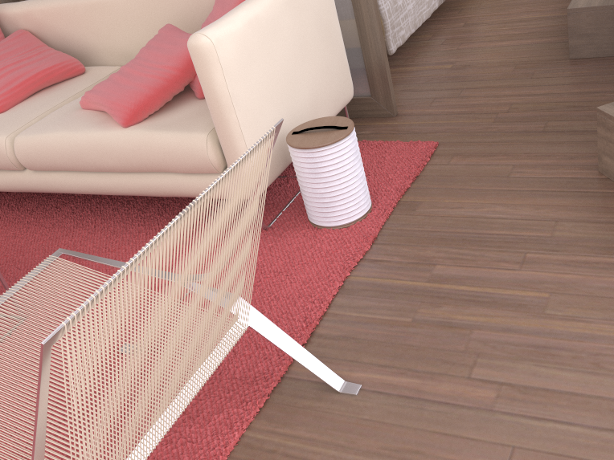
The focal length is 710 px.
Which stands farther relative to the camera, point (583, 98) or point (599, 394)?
point (583, 98)

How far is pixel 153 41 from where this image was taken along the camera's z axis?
290 cm

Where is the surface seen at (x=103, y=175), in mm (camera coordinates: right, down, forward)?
(-776, -207, 2781)

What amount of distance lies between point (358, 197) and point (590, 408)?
3.77 ft

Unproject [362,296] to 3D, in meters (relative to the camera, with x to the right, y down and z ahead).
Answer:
(0.17, 0.20, 2.15)

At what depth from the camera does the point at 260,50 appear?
244 centimetres

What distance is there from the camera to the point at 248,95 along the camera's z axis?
2391 millimetres

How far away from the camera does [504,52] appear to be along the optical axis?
3.63 metres

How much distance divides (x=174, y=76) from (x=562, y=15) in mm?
2359

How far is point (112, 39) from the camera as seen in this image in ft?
11.3

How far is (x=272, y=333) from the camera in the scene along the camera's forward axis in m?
1.83

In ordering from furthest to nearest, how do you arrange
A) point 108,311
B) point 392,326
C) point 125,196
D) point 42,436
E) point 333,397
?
point 125,196 → point 392,326 → point 333,397 → point 42,436 → point 108,311

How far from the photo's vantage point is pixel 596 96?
2936 mm

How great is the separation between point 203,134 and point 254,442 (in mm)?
1110

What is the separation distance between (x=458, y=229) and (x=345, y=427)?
89 cm

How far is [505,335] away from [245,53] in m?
1.23

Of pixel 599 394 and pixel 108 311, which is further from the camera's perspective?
pixel 599 394

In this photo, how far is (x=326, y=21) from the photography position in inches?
111

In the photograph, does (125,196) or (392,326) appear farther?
(125,196)

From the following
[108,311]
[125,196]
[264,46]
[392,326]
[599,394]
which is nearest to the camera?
[108,311]

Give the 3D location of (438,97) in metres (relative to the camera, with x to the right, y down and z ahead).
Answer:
(0.62, -0.62, 3.33)

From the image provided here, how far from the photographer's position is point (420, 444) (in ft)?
5.28

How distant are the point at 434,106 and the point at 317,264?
1.27 metres
